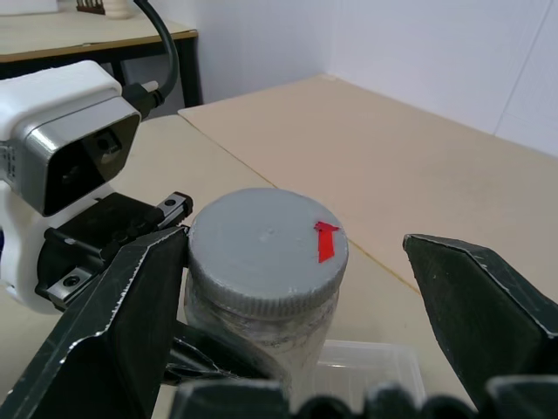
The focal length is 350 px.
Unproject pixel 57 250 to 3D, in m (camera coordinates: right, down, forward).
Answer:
(-0.090, 0.017, 0.141)

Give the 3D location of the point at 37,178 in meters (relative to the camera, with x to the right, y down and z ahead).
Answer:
(-0.079, -0.010, 0.113)

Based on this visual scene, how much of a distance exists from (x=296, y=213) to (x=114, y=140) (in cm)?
7.6

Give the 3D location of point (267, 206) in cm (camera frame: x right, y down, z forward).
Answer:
(-0.2, -0.1, 10.4)

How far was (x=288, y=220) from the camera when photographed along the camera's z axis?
0.343 feet

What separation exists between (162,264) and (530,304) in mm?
73

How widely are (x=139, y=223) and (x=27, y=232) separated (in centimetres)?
4.3

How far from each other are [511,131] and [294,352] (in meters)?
0.621

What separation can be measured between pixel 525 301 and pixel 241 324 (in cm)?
6.6

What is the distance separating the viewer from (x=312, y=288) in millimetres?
91

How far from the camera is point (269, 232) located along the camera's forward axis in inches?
3.90

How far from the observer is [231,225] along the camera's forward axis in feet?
0.317

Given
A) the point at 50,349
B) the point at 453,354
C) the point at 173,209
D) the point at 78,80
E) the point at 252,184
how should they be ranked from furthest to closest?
the point at 252,184 → the point at 173,209 → the point at 78,80 → the point at 453,354 → the point at 50,349

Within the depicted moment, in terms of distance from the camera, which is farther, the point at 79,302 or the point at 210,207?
the point at 210,207

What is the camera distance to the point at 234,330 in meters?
0.097

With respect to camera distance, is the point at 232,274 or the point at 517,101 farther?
the point at 517,101

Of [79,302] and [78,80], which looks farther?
[78,80]

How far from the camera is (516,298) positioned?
62mm

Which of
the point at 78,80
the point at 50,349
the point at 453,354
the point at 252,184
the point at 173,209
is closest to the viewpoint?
the point at 50,349

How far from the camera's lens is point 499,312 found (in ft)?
0.212

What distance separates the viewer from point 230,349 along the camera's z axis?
0.339 feet

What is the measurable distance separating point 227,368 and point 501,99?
2.076ft

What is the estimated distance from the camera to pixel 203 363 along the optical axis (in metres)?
0.107
